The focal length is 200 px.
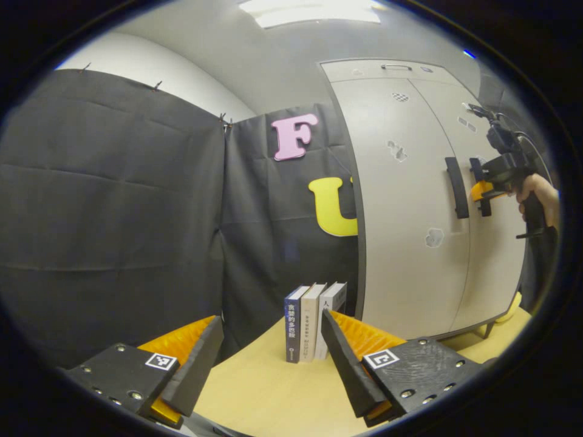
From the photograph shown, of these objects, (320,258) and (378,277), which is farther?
(320,258)

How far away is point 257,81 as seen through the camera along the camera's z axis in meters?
1.755

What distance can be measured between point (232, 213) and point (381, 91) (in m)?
0.991

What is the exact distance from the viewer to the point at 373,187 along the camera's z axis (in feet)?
1.348

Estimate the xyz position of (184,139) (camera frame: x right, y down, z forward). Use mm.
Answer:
(-561, -488, 849)

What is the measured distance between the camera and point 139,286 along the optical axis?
1.831 feet

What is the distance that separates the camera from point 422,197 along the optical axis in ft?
1.213

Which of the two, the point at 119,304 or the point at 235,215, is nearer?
the point at 119,304

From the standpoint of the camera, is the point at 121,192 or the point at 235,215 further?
the point at 235,215

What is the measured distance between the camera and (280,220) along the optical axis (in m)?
1.051

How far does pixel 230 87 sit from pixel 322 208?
7.084 feet

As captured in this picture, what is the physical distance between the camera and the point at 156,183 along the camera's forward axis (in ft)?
2.279

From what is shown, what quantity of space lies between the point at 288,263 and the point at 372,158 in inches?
30.69

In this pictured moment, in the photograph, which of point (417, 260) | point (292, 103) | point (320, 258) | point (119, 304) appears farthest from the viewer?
point (292, 103)

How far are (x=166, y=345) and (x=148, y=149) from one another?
92.1 cm

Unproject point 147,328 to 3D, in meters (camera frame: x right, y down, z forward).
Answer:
(-0.595, 0.537, 0.525)

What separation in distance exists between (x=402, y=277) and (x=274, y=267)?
30.16 inches

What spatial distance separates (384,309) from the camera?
1.261 feet

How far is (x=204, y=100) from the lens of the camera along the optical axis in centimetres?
141.5

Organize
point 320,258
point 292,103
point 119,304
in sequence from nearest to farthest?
point 119,304
point 320,258
point 292,103

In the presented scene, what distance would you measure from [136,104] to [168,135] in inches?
11.16

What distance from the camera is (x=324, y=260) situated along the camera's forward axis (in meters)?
0.980

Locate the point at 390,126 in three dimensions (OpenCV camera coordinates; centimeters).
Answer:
(25.9, -26.1, 39.5)
